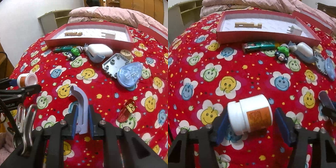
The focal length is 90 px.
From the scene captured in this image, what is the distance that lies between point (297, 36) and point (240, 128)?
214 millimetres

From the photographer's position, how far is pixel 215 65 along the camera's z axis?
0.155m

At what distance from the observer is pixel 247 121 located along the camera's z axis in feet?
0.273

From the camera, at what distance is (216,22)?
0.804ft

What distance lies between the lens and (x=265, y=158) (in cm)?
8.8

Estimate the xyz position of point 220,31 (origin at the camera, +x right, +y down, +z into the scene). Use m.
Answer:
(-0.078, -0.130, 0.187)

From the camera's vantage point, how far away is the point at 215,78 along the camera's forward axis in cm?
14.3

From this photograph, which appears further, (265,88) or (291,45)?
(291,45)

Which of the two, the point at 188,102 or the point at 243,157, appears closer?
the point at 243,157

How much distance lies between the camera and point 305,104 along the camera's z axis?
128mm

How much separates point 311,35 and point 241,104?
303mm

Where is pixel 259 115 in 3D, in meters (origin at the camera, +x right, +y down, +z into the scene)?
(0.008, 0.031, 0.085)

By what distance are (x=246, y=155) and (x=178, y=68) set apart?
0.199 metres

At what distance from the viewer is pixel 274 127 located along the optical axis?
111 mm

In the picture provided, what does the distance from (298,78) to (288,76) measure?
21 mm

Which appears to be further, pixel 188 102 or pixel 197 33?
pixel 197 33

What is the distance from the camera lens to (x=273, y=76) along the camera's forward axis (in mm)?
150

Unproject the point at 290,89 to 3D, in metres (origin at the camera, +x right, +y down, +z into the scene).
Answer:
(0.064, 0.009, 0.140)

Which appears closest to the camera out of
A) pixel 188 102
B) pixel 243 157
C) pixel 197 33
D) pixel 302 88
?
pixel 243 157

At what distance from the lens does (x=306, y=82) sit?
0.486 ft

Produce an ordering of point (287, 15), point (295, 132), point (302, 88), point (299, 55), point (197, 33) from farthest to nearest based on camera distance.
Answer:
1. point (287, 15)
2. point (197, 33)
3. point (299, 55)
4. point (302, 88)
5. point (295, 132)

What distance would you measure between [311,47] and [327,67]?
0.079 m

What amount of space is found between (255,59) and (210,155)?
159 millimetres
